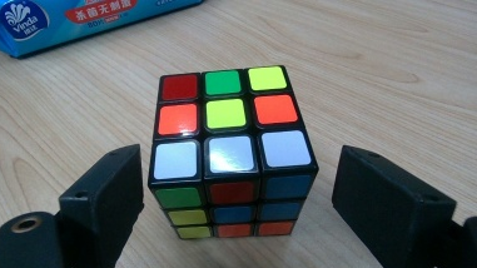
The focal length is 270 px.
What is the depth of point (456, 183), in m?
0.14
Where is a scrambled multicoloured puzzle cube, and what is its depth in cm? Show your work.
Position in the image: (234, 168)
Edge pixels: (152, 156), (312, 149)
Size in the image = sqrt((312 - 152)^2 + (156 - 149)^2) = 160 px
Actual size ≈ 4.6 cm
Depth = focal length * actual size / size in the image = 270 * 4.6 / 160 = 7.8 cm
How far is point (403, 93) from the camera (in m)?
0.18
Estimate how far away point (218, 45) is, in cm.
22.8
